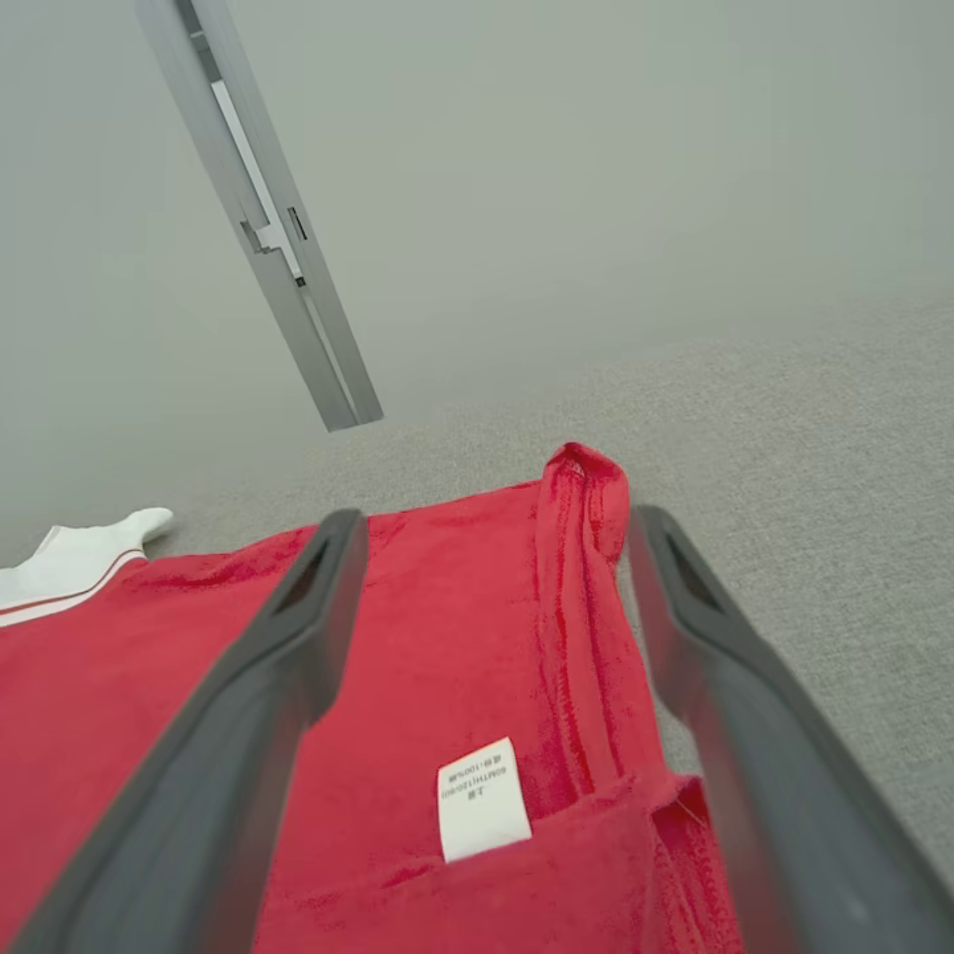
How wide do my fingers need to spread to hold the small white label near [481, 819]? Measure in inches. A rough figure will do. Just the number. 1
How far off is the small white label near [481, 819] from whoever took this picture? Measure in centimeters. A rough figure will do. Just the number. 19
